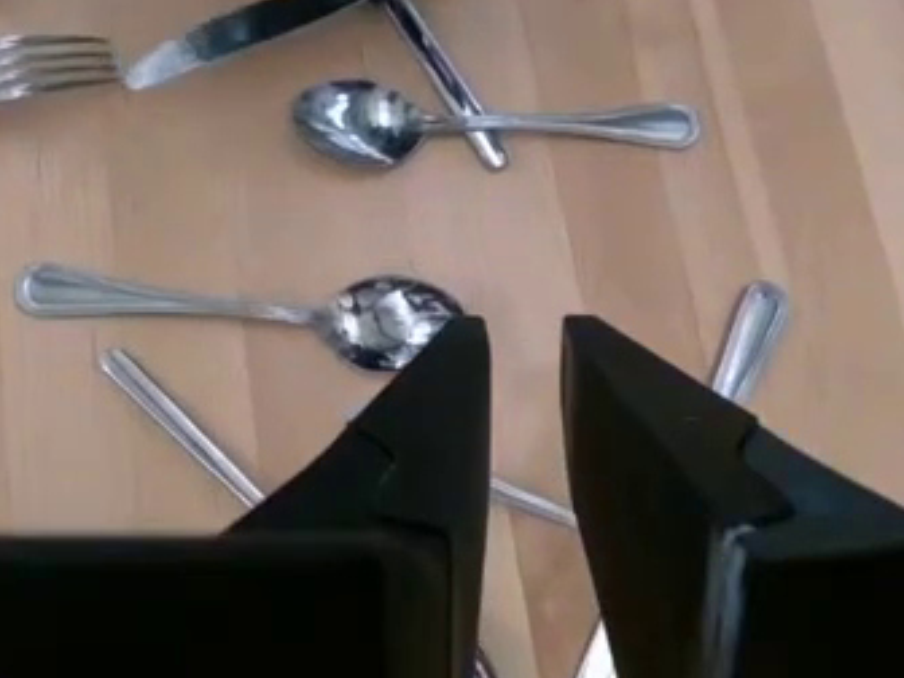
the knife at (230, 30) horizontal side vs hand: Left.
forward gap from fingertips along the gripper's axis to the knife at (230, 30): 293 mm.
